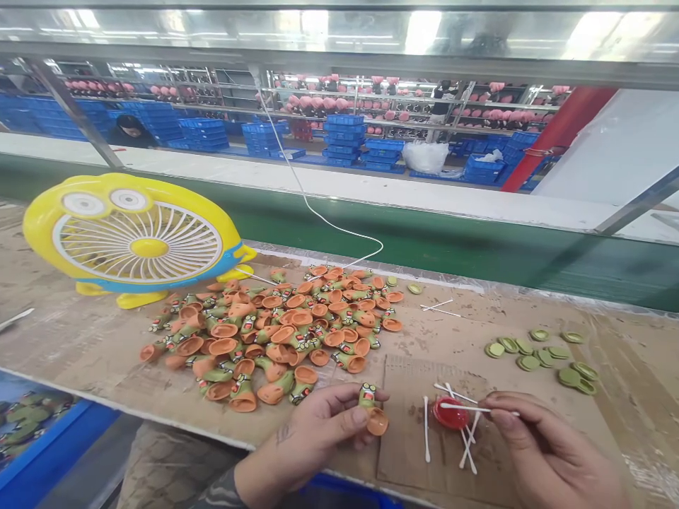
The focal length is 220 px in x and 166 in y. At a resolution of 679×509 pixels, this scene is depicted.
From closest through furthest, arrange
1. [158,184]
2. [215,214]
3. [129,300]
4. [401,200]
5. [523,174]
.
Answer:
1. [158,184]
2. [215,214]
3. [129,300]
4. [401,200]
5. [523,174]

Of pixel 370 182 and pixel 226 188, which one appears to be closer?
pixel 226 188

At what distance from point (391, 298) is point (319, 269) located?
0.173 meters

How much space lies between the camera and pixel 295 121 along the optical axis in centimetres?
488.8

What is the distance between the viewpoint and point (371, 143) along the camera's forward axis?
3.145 metres

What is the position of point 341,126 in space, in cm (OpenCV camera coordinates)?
(2.9, -222.2, 292.2)

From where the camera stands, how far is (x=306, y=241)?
613 millimetres

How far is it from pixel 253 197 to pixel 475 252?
2.675ft

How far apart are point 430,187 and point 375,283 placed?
79.6 centimetres

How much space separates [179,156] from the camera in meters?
1.253

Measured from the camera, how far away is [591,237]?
0.753 meters

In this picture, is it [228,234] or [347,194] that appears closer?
[228,234]

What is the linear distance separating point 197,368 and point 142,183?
342mm

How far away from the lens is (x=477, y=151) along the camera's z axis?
4.647m

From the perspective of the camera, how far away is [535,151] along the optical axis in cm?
137.1

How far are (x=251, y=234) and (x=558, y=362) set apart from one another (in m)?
0.740

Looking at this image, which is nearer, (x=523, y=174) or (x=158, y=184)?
(x=158, y=184)

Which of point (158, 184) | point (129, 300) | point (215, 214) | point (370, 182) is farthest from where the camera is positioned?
point (370, 182)

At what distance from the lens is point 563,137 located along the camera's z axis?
53.28 inches

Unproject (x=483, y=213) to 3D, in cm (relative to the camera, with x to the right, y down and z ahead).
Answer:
(54.2, -20.2, 81.2)

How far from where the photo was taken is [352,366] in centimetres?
32.6

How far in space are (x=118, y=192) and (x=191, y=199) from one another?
79mm

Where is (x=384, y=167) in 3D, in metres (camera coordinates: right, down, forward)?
(0.680, -1.721, 3.299)
